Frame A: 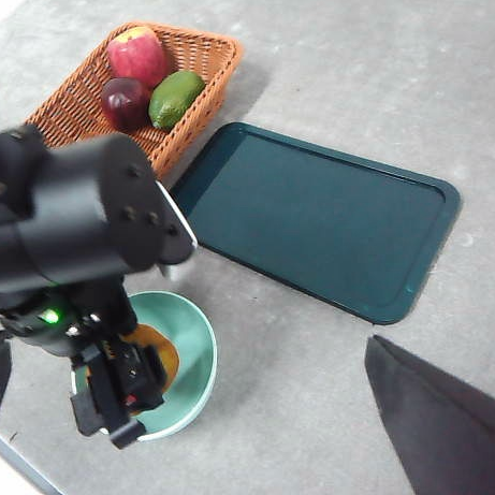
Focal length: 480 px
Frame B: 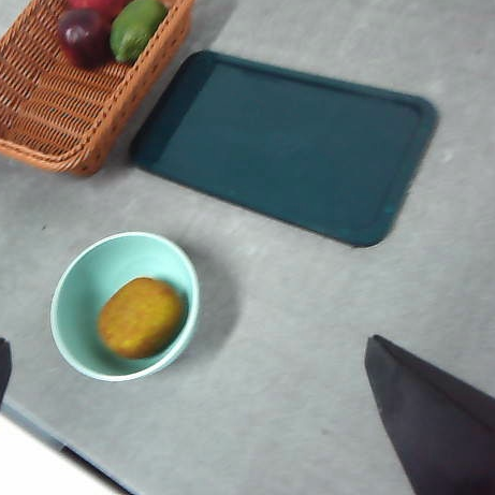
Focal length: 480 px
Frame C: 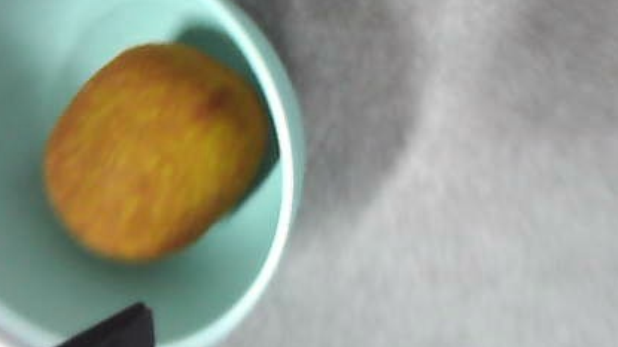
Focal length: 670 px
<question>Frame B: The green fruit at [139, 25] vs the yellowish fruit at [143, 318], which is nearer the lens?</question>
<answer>yellowish fruit</answer>
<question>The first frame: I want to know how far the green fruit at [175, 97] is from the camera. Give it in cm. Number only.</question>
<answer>54.1</answer>
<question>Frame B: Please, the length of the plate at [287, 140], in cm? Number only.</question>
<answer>26.8</answer>
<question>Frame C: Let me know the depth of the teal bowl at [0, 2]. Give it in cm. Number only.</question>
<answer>19.3</answer>
